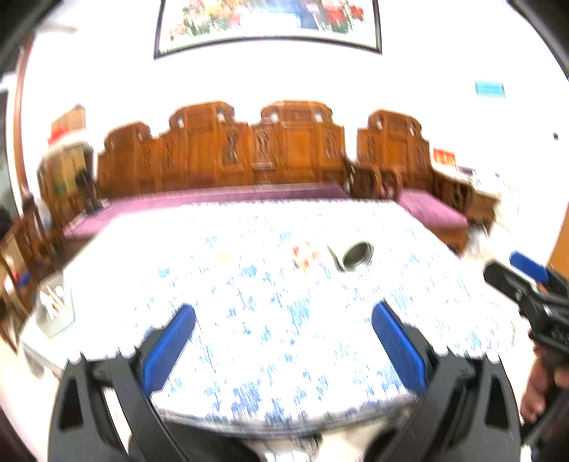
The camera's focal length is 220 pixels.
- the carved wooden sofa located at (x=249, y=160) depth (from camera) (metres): 1.467
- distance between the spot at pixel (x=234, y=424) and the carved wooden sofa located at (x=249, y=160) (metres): 1.508
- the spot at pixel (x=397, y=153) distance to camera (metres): 1.484
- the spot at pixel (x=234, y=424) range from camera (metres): 0.230
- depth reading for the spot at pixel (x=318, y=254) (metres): 0.505
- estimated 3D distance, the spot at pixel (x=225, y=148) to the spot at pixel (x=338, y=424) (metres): 1.603
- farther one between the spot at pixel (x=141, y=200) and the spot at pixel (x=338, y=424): spot at pixel (x=141, y=200)
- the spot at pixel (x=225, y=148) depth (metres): 1.431
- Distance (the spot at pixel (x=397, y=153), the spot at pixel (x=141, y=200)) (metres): 2.016
